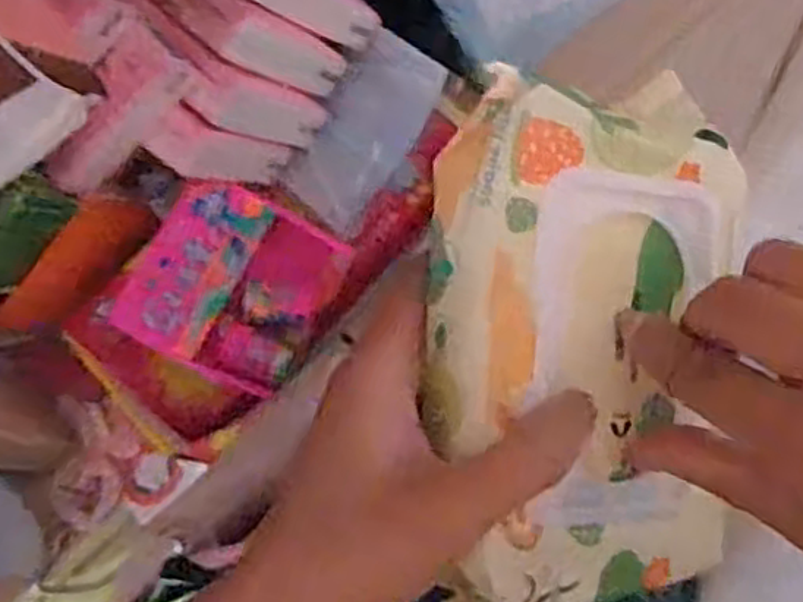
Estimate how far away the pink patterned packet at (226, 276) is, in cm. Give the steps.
Edge pixels: (275, 199), (172, 362)
Physical size ≈ 8.8 cm
Size in the image = √((275 − 172)² + (362 − 199)²) = 193 px
Focal length ≈ 920 px
Depth = focal length × physical size ÷ size in the image = 920 × 8.8 ÷ 193 = 41.9 cm
